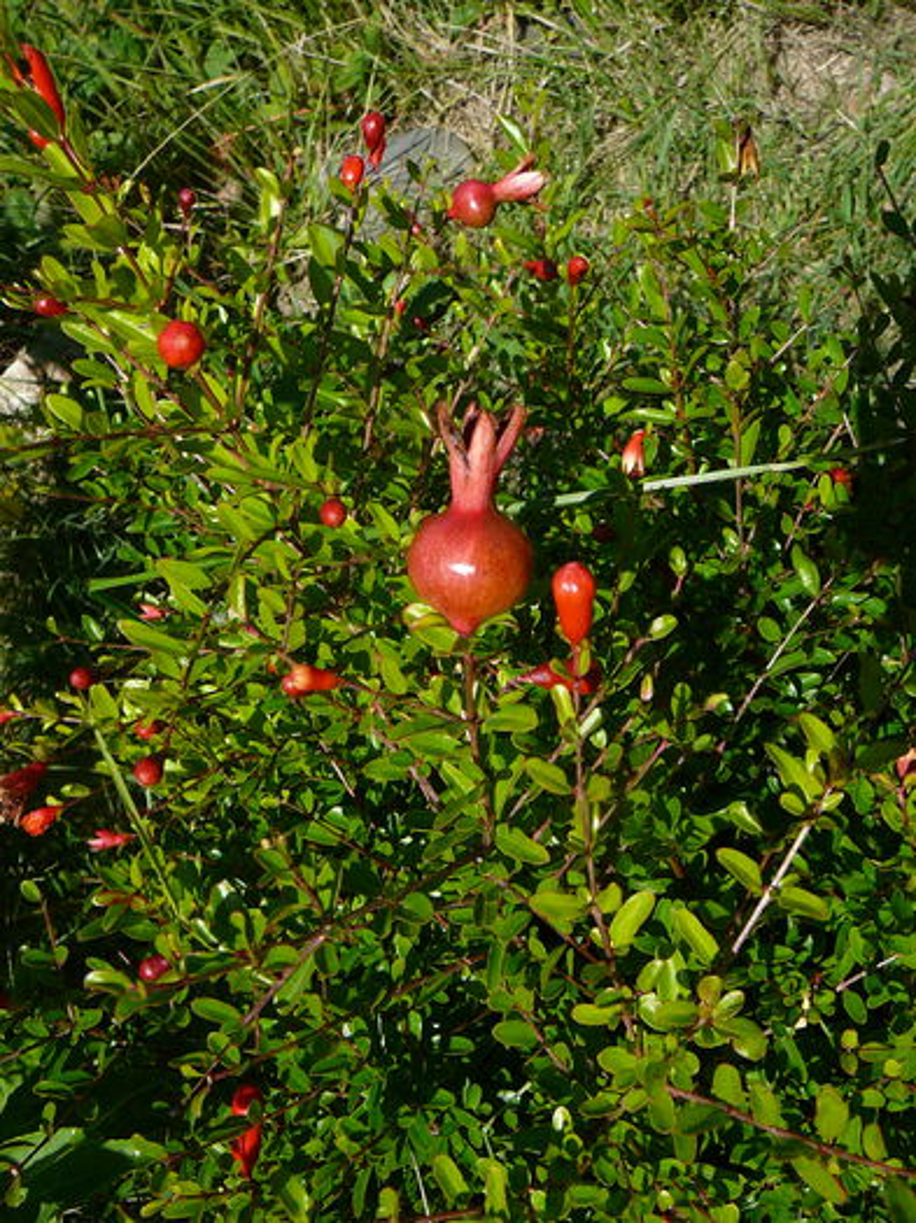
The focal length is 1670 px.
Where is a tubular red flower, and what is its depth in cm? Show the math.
Pixel: (43, 82)
Endpoints: (26, 43), (61, 126)
Size in the image = √((61 − 26)² + (126 − 43)²) = 90 px
Actual size ≈ 3.0 cm
Depth = focal length × actual size / size in the image = 1670 × 3.0 / 90 = 55.7 cm
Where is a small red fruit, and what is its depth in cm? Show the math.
Pixel: (495, 194)
Endpoints: (448, 215), (539, 173)
Size in the image = √((539 − 448)² + (215 − 173)²) = 100 px
Actual size ≈ 3.8 cm
Depth = focal length × actual size / size in the image = 1670 × 3.8 / 100 = 63.5 cm
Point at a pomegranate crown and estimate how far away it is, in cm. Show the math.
Pixel: (478, 450)
Endpoints: (464, 506), (488, 413)
Size in the image = √((488 − 464)² + (506 − 413)²) = 96 px
Actual size ≈ 2.9 cm
Depth = focal length × actual size / size in the image = 1670 × 2.9 / 96 = 50.4 cm
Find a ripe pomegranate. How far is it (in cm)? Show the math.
Pixel: (471, 529)
Endpoints: (464, 634), (481, 411)
Size in the image = √((481 − 464)² + (634 − 411)²) = 224 px
Actual size ≈ 6.7 cm
Depth = focal length × actual size / size in the image = 1670 × 6.7 / 224 = 50.0 cm
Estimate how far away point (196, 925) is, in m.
0.607
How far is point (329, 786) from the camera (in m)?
0.707
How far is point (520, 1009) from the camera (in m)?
0.588
